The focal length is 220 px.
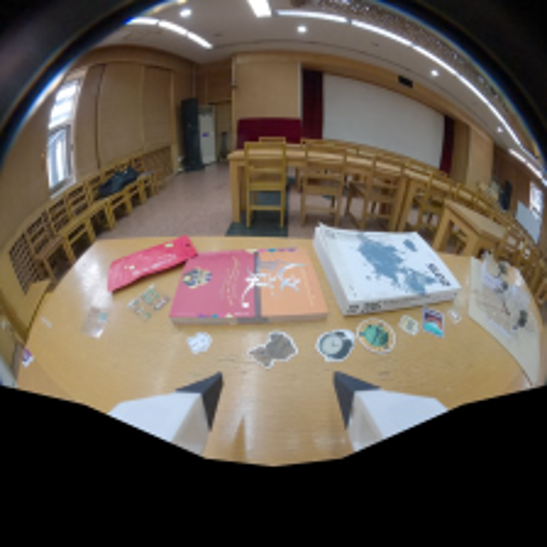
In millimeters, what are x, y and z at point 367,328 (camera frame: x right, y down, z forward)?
(138, 78, 285)

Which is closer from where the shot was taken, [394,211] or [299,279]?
[299,279]

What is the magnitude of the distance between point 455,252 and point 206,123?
625.0 cm

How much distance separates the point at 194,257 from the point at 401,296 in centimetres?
37.5

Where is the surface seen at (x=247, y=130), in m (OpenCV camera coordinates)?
(-0.648, -3.639, 4.448)

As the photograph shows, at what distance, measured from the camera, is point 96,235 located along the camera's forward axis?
215.3cm

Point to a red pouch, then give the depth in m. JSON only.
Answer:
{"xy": [152, 262], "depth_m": 0.381}

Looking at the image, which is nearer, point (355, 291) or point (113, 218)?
point (355, 291)

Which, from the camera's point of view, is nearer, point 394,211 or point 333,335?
point 333,335

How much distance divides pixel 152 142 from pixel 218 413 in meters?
5.060

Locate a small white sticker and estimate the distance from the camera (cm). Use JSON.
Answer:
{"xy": [199, 343], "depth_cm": 26.4}

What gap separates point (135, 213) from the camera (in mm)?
2617

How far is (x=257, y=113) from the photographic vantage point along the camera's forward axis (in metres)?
4.148

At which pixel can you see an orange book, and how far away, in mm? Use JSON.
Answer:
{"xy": [289, 284], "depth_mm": 332}

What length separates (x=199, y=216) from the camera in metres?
2.403

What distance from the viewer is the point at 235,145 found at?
15.510ft

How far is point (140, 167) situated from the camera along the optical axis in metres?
3.238

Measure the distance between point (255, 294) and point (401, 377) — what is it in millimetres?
242

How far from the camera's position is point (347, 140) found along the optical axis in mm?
5167

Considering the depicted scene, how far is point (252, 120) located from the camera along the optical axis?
4.271m

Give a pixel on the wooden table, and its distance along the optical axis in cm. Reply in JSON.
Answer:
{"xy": [123, 367], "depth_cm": 21.8}

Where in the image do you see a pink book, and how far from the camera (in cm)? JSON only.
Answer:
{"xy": [218, 289], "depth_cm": 32.1}

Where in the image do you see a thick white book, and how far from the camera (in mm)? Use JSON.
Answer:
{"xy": [382, 269], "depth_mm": 340}
